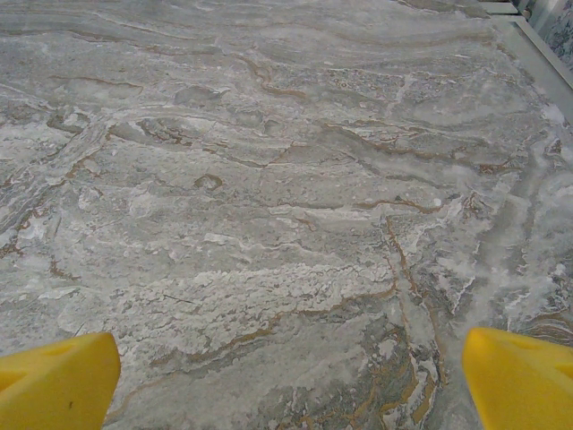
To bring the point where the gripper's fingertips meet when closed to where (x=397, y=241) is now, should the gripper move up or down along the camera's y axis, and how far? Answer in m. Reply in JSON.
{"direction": "up", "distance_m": 0.023}

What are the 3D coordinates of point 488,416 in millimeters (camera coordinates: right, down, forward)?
(49, 49, 85)

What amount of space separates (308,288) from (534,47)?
331mm

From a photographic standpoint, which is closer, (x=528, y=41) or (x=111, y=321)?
(x=111, y=321)

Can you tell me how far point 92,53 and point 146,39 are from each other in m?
0.041

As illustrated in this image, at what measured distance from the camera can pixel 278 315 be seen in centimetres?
14.9

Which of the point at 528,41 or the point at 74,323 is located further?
the point at 528,41

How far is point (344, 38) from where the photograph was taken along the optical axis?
0.931 ft

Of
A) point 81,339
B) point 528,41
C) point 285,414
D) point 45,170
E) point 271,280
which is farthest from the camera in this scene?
point 528,41

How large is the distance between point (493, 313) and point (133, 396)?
152 mm

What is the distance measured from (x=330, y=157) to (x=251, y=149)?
4.7 centimetres

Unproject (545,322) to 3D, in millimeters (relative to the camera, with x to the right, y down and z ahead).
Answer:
(113, 47, 151)

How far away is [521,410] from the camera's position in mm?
73

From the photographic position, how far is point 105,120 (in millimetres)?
217

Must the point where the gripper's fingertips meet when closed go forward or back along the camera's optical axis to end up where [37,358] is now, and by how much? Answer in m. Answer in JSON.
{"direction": "back", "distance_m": 0.017}

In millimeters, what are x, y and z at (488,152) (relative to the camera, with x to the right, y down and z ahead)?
(122, -38, 211)

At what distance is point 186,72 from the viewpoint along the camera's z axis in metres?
0.249

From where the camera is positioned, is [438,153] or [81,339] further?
[438,153]

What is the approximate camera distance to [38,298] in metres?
0.150

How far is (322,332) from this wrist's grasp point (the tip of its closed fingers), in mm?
56

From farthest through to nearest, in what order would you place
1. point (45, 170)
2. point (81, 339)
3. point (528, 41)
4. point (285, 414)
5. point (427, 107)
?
point (528, 41)
point (427, 107)
point (45, 170)
point (285, 414)
point (81, 339)

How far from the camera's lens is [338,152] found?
20.8cm

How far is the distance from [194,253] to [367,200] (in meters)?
0.093

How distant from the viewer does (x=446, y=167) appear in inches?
7.99

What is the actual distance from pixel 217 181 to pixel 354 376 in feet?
0.387

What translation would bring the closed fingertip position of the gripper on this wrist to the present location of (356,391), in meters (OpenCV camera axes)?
(0.025, 0.032, 0.040)

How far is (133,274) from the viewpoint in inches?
6.21
